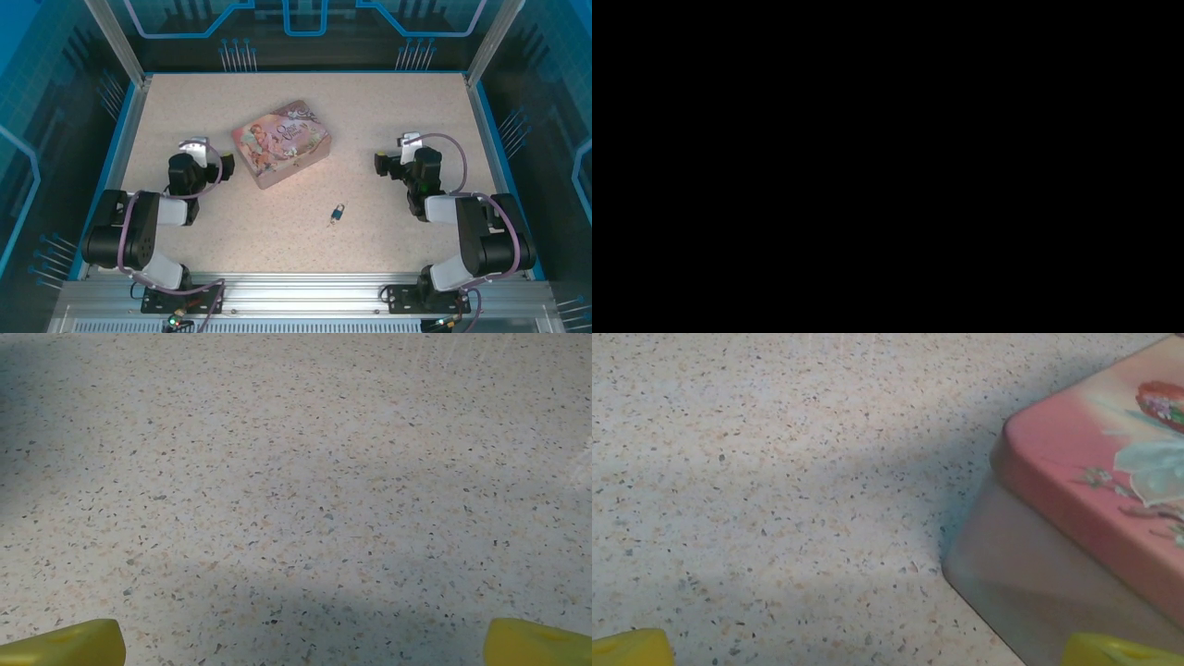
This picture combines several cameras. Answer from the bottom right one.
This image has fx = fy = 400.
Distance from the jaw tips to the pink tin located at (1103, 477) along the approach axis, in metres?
0.039 metres.

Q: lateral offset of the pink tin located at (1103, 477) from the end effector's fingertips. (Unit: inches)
For the pink tin located at (1103, 477): 2.7 inches to the right.

